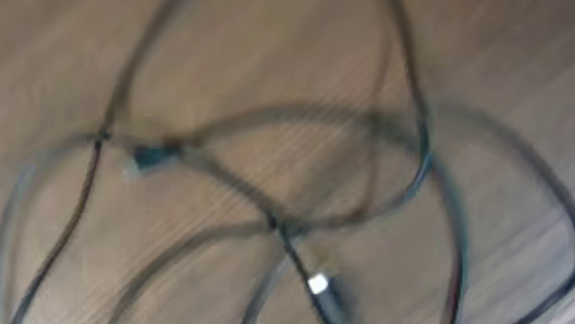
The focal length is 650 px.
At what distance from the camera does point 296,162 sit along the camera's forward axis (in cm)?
31.7

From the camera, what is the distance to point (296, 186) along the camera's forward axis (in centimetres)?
31.6

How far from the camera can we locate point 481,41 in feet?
1.07

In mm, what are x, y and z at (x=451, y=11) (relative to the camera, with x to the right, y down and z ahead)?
(72, -69, 326)

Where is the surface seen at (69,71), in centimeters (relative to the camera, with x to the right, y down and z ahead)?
(-10.9, -4.6, 31.5)

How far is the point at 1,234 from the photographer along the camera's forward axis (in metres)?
0.31

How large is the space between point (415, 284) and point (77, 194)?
16.5 centimetres

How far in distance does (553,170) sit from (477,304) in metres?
0.07

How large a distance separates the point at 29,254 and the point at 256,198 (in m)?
0.12

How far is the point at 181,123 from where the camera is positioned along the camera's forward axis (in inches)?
12.42

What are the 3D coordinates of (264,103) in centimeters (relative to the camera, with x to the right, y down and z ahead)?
(-1.2, -2.8, 31.8)

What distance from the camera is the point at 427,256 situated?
0.32 m

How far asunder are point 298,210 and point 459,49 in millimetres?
104

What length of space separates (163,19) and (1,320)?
17.1 centimetres

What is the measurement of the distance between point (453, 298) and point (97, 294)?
165 millimetres

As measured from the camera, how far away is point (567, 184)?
1.060ft

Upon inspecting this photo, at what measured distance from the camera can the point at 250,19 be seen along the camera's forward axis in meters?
0.32

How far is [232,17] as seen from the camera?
1.053 ft
